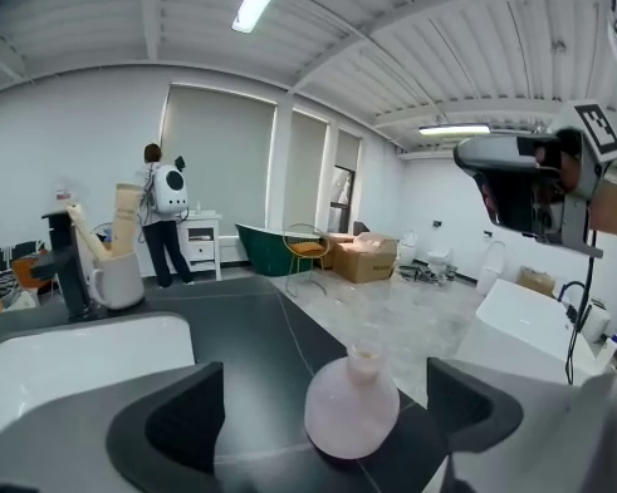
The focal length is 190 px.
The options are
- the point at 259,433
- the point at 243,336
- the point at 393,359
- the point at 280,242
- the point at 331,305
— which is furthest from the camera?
the point at 280,242

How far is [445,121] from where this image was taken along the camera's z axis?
98.76 inches

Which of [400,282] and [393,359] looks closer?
[393,359]

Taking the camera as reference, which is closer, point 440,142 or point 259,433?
point 259,433

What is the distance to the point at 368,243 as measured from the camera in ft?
9.298

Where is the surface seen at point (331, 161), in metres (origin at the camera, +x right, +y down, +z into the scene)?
(0.391, -1.566, 3.353)

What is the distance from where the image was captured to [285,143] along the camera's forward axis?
9.578 ft

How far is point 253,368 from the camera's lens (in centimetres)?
20.6

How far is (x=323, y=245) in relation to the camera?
2905 millimetres

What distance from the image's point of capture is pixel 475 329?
704 millimetres

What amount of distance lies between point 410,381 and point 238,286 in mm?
1275

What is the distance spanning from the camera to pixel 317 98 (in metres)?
2.662

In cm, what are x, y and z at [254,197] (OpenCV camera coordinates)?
(-84.2, -77.3, 293.6)

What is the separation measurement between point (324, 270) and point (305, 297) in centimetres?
103.0

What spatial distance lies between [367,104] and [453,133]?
5.769 ft

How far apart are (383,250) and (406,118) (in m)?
2.335

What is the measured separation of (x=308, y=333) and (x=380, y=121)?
4.088 meters

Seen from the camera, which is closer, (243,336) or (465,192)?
(243,336)

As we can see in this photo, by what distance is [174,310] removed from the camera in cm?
30.3

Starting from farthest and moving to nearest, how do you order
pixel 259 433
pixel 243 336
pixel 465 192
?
pixel 465 192
pixel 243 336
pixel 259 433

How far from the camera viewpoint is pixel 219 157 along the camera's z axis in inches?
99.02

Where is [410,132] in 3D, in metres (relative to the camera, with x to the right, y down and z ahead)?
(2.107, -2.525, 3.508)

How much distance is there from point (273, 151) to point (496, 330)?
3254mm
